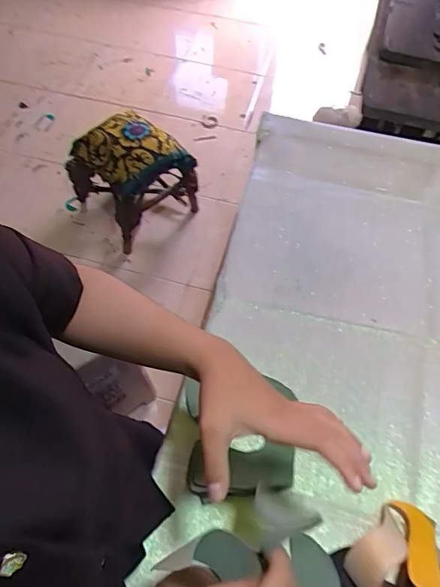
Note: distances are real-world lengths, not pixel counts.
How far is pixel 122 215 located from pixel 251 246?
0.851m

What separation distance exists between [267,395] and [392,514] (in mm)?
303

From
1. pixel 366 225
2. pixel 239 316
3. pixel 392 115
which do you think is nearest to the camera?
pixel 239 316

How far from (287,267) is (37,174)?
5.098 feet

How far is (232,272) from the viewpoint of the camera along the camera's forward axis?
0.730 meters

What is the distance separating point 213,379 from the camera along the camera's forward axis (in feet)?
1.242

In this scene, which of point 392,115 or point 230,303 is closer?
point 230,303

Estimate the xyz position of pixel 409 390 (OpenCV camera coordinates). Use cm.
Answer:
(26.9, 13.8, 64.5)

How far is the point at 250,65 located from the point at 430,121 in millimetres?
1968

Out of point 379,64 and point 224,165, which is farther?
point 224,165

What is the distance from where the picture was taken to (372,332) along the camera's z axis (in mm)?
690

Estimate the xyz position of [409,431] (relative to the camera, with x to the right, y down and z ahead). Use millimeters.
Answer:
(257, 187, 617)

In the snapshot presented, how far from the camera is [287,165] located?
2.867 feet

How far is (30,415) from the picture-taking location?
263 millimetres

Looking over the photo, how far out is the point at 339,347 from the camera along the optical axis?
2.222ft

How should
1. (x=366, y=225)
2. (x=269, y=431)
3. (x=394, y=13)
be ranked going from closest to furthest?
(x=269, y=431) → (x=366, y=225) → (x=394, y=13)

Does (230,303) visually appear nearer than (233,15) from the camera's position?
Yes

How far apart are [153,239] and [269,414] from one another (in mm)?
1483

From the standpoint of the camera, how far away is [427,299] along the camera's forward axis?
718 millimetres

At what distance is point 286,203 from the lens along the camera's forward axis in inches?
32.33

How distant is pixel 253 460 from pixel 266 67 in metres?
2.598

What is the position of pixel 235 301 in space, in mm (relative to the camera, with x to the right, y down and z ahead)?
(24, 12, 705)

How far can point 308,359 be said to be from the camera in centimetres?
66.7
